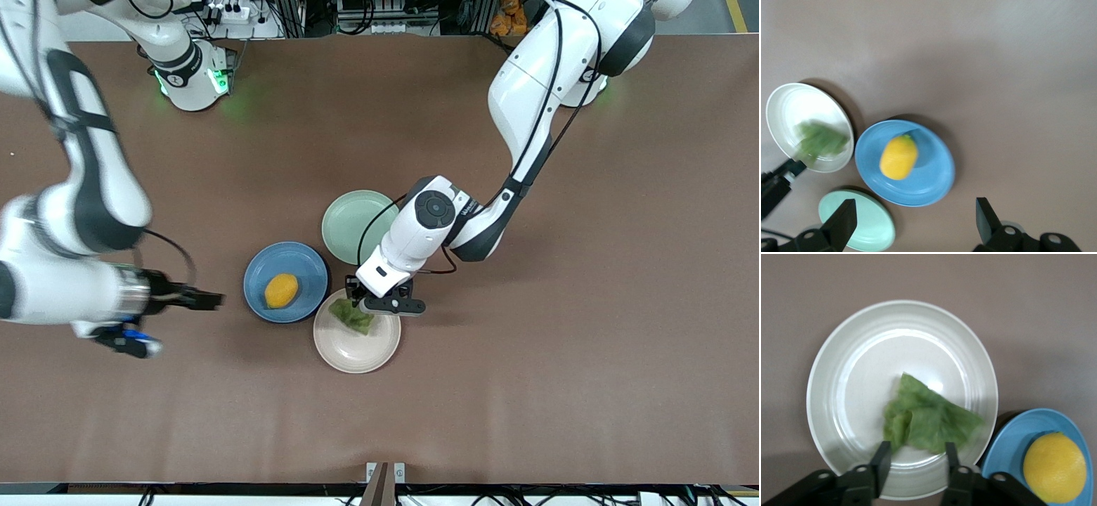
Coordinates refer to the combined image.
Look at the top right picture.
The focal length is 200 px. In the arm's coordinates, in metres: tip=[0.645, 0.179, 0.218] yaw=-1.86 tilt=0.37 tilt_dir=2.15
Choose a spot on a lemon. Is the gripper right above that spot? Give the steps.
Lemon: pixel (898, 158)
Going straight down, the gripper lands at: (953, 113)
Error right in the image: about -0.078 m
Error up in the image: about -0.059 m
Image right, in the arm's axes = (cos(yaw), sin(yaw)) = (cos(-1.86), sin(-1.86)) = (-0.285, -0.958)
Image up, in the arm's axes = (-sin(yaw), cos(yaw)) = (0.958, -0.285)
Move = error right * image right + error up * image up = -0.078 * (-0.285, -0.958) + (-0.059) * (0.958, -0.285) = (-0.034, 0.092) m
Goal = tip + move = (0.645, 0.179) + (-0.034, 0.092) = (0.611, 0.271) m
Length of the move = sqrt((-0.034)^2 + 0.092^2) = 0.098 m
Lined up (within 0.02 m)? 0.098 >= 0.02, so no
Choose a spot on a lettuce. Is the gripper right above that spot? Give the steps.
Lettuce: pixel (821, 141)
Going straight down, the gripper lands at: (953, 113)
Error right in the image: about -0.273 m
Error up in the image: about -0.073 m
Image right, in the arm's axes = (cos(yaw), sin(yaw)) = (cos(-1.86), sin(-1.86)) = (-0.285, -0.958)
Image up, in the arm's axes = (-sin(yaw), cos(yaw)) = (0.958, -0.285)
Move = error right * image right + error up * image up = -0.273 * (-0.285, -0.958) + (-0.073) * (0.958, -0.285) = (0.008, 0.282) m
Goal = tip + move = (0.645, 0.179) + (0.008, 0.282) = (0.653, 0.461) m
Length of the move = sqrt(0.008^2 + 0.282^2) = 0.282 m
Lined up (within 0.02 m)? 0.282 >= 0.02, so no
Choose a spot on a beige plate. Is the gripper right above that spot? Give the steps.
Beige plate: pixel (792, 105)
Going straight down, the gripper lands at: (953, 113)
Error right in the image: about -0.335 m
Error up in the image: about 0.000 m
Image right, in the arm's axes = (cos(yaw), sin(yaw)) = (cos(-1.86), sin(-1.86)) = (-0.285, -0.958)
Image up, in the arm's axes = (-sin(yaw), cos(yaw)) = (0.958, -0.285)
Move = error right * image right + error up * image up = -0.335 * (-0.285, -0.958) + 0.000 * (0.958, -0.285) = (0.095, 0.321) m
Goal = tip + move = (0.645, 0.179) + (0.095, 0.321) = (0.740, 0.500) m
Length of the move = sqrt(0.095^2 + 0.321^2) = 0.335 m
Lined up (within 0.02 m)? 0.335 >= 0.02, so no
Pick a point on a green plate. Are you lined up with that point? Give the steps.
Green plate: pixel (867, 226)
Going straight down, the gripper lands at: (953, 113)
Error right in the image: about -0.206 m
Error up in the image: about -0.313 m
Image right, in the arm's axes = (cos(yaw), sin(yaw)) = (cos(-1.86), sin(-1.86)) = (-0.285, -0.958)
Image up, in the arm's axes = (-sin(yaw), cos(yaw)) = (0.958, -0.285)
Move = error right * image right + error up * image up = -0.206 * (-0.285, -0.958) + (-0.313) * (0.958, -0.285) = (-0.241, 0.287) m
Goal = tip + move = (0.645, 0.179) + (-0.241, 0.287) = (0.404, 0.466) m
Length of the move = sqrt((-0.241)^2 + 0.287^2) = 0.375 m
Lined up (within 0.02 m)? 0.375 >= 0.02, so no
